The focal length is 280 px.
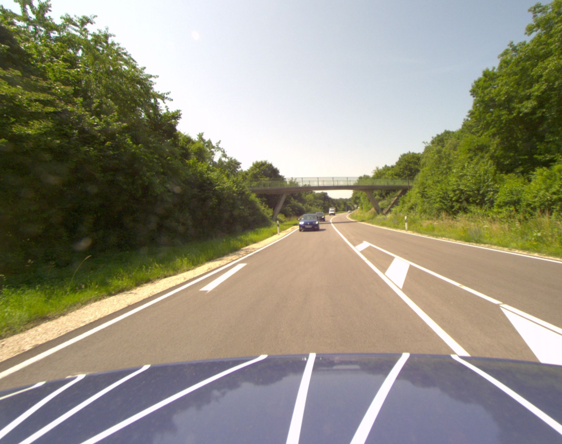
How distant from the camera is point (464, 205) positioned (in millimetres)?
19400

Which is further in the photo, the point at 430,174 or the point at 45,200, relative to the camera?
the point at 430,174

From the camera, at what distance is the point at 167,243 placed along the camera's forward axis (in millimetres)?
15277

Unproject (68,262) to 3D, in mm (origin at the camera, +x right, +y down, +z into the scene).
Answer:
(-6467, 1237, 9450)

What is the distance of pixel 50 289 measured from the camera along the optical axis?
6.83 metres

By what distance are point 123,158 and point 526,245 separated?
1616 centimetres

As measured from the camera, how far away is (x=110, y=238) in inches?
489

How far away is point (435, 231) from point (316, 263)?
13.8m

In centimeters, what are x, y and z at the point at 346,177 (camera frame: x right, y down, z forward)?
(1042, -683, 4155)

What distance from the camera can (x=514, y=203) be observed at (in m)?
14.5

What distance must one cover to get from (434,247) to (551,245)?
4425 mm

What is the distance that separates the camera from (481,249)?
989 centimetres

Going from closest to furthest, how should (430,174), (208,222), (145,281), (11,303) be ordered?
(11,303), (145,281), (208,222), (430,174)

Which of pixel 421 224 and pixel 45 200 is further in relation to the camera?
pixel 421 224

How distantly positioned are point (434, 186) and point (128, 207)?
22328 millimetres

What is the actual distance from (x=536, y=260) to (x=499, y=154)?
89.5ft

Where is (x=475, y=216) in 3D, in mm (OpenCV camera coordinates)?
(13411, -379, 17441)

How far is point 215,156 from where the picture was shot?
42.5m

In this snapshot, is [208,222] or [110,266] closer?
[110,266]

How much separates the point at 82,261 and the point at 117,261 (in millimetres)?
1071

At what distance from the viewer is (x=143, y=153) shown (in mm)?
11883

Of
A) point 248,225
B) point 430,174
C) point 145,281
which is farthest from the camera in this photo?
point 248,225

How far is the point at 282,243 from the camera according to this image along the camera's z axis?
51.8 feet
